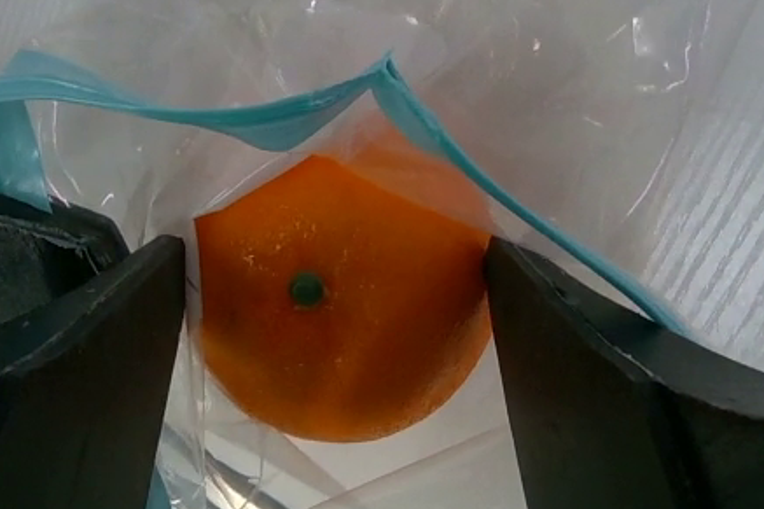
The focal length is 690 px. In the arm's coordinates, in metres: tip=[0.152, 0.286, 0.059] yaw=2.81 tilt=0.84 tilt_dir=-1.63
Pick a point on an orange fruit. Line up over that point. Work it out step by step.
Orange fruit: pixel (347, 312)
Going straight down, the gripper lands at: (335, 249)
Error right in the picture ≈ 0.006 m
Error up in the picture ≈ -0.009 m
Picture right, in the arm's axes = (cos(yaw), sin(yaw)) = (cos(2.81), sin(2.81)) = (-0.946, 0.326)
Picture up, in the arm's axes = (-sin(yaw), cos(yaw)) = (-0.326, -0.946)
Move = error right * picture right + error up * picture up = 0.006 * (-0.946, 0.326) + (-0.009) * (-0.326, -0.946) = (-0.003, 0.010) m
New position = tip + move = (0.152, 0.286) + (-0.003, 0.010) = (0.149, 0.296) m
Length of the move = sqrt((-0.003)^2 + 0.010^2) = 0.010 m
Lined up to begin with (within 0.02 m)? 0.010 < 0.02, so yes
